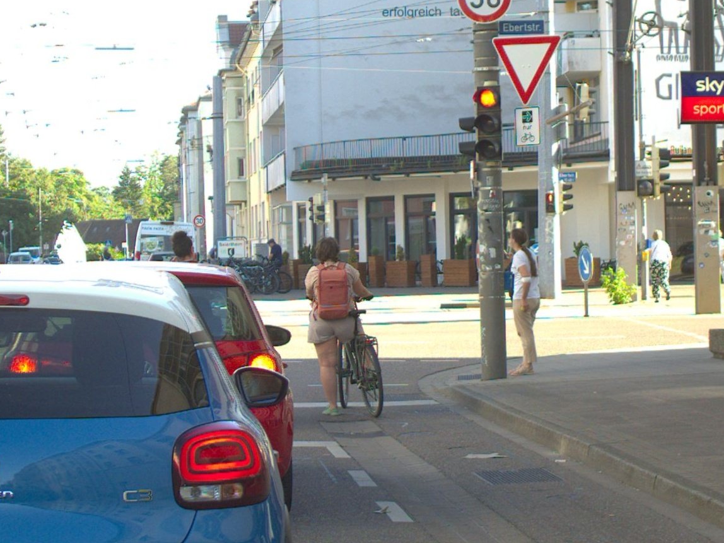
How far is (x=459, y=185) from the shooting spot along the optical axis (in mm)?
70544

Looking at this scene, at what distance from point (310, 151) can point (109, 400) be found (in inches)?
2696

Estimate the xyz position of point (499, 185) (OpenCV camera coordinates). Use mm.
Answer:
(4432, -2758, 69707)

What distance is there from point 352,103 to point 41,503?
68.7 metres

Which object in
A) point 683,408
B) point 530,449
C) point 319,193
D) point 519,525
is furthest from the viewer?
point 319,193

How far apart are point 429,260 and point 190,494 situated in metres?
61.9

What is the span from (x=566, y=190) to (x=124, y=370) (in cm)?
5309

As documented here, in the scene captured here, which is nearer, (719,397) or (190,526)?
(190,526)

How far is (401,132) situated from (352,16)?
4292 mm

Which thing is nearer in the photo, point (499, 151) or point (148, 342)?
point (148, 342)

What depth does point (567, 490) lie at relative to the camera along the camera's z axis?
1376 cm

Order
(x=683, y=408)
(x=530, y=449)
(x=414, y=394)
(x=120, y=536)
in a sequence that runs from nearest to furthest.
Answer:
(x=120, y=536) → (x=530, y=449) → (x=683, y=408) → (x=414, y=394)

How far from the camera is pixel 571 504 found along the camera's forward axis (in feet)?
42.4

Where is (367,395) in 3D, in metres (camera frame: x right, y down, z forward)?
(0.05, 1.21, 21.34)

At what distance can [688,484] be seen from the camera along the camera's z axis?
1280 cm

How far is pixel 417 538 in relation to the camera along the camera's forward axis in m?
11.7

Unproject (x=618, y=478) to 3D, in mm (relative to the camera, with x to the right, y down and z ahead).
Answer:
(1698, 1366, 14366)

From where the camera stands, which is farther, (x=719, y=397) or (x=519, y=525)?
(x=719, y=397)

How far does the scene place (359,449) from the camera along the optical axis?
56.3 ft

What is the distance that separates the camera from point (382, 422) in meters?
19.9

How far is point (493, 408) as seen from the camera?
67.0ft

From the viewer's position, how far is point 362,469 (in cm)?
1548

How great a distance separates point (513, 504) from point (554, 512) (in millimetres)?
514
